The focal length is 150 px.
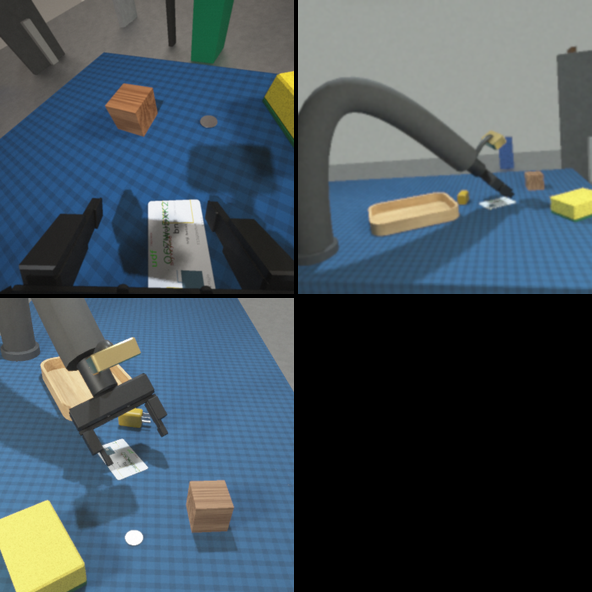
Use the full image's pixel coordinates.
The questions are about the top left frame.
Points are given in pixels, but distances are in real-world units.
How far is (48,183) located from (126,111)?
14.6cm

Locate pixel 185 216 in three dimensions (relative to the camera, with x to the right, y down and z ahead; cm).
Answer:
(3.8, 6.9, 14.6)

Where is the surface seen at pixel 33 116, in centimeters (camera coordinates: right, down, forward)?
(-22.7, -6.1, 29.4)

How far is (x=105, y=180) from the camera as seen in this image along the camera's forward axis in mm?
186

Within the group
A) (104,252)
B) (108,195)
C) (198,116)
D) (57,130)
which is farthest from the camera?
(57,130)

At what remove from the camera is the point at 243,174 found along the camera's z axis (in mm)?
157

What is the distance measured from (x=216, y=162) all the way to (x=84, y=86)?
29.9 cm

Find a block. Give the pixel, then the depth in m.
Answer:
[133,108], 0.177 m

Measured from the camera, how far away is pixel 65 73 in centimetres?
184.3

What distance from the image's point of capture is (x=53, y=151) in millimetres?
231

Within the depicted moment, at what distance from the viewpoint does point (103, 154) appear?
0.209 metres

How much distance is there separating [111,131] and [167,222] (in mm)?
150

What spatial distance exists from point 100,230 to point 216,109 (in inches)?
8.45

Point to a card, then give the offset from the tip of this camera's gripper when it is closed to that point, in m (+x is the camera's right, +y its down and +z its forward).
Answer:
[178, 245], offset (0.022, 0.039, 0.009)

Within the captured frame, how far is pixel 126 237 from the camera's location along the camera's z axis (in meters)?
0.147

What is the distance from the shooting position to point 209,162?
17.1 centimetres

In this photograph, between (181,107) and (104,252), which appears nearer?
(104,252)

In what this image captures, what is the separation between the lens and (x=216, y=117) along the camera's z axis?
0.204 meters

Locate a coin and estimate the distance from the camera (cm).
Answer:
(208, 122), 20.0 cm

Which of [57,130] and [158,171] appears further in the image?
[57,130]
